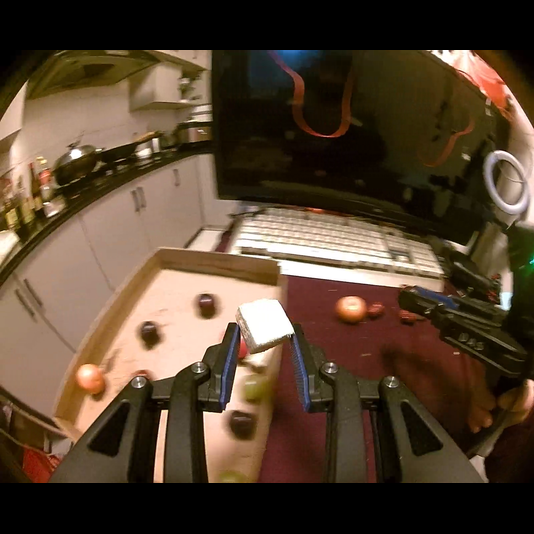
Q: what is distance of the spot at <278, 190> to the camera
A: 38.0 centimetres.
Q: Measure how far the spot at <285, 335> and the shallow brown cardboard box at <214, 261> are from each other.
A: 20.6 centimetres.
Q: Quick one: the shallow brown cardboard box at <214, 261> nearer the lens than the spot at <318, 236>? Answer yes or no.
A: Yes.
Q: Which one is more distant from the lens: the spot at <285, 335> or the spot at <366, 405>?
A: The spot at <285, 335>.
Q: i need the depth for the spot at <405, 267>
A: 30.6 centimetres.
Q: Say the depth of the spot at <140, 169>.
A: 81.1 centimetres.
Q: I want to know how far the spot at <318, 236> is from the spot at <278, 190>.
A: 12.6 centimetres.
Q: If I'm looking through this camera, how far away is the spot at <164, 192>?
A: 106.3 centimetres.
